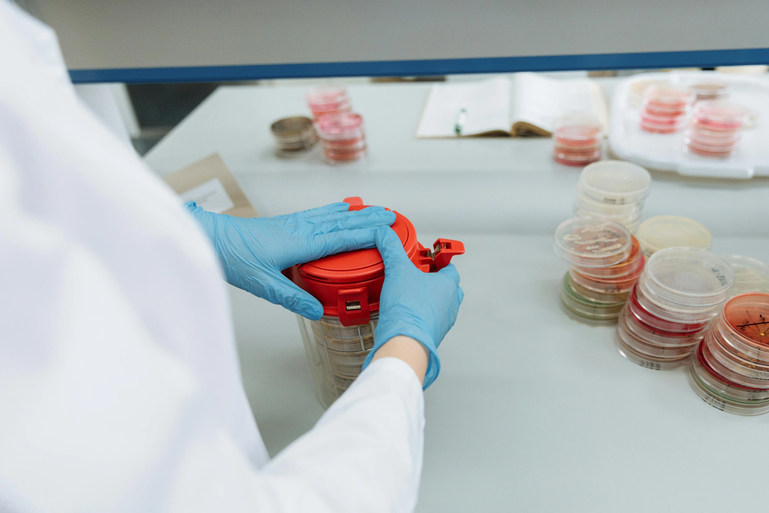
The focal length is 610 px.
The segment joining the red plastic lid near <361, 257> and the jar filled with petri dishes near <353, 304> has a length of 5.1 cm.
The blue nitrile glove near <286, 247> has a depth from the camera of 59.7 cm.
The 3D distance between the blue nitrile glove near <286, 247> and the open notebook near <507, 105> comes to 75.4 cm.
